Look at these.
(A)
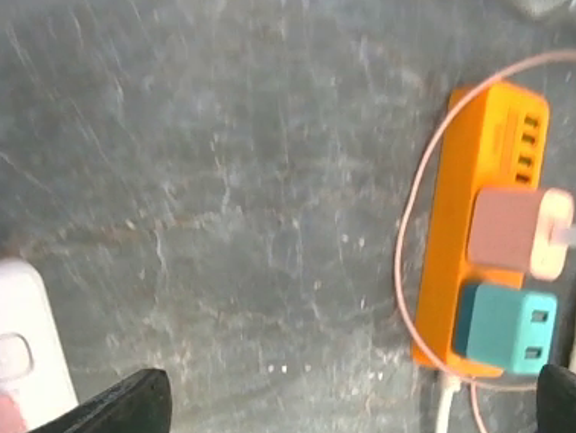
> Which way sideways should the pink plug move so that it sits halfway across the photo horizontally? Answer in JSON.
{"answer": "left"}
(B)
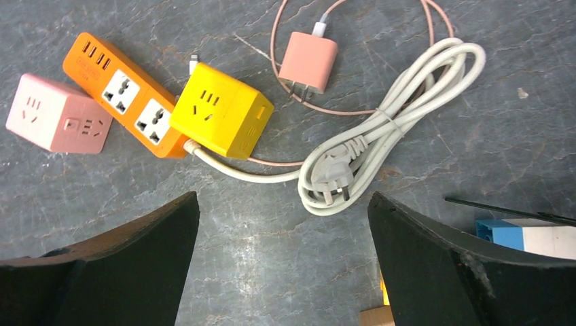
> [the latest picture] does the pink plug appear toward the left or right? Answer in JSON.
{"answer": "left"}
